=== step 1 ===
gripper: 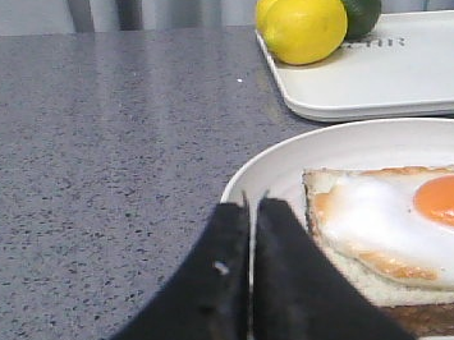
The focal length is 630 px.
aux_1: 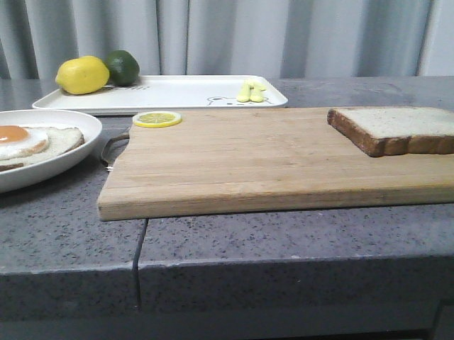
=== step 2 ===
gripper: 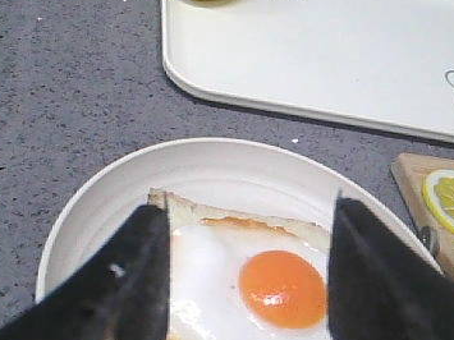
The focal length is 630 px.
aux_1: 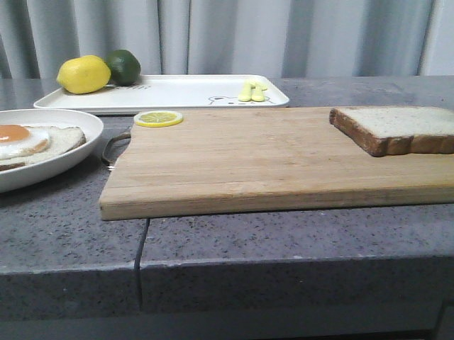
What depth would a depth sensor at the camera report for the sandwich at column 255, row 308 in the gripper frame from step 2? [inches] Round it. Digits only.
11
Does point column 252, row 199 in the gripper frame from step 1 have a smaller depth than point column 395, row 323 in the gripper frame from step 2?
No
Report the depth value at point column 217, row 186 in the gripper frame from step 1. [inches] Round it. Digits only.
14
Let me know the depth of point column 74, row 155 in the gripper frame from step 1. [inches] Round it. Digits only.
16
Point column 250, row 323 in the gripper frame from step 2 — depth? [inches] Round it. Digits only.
11
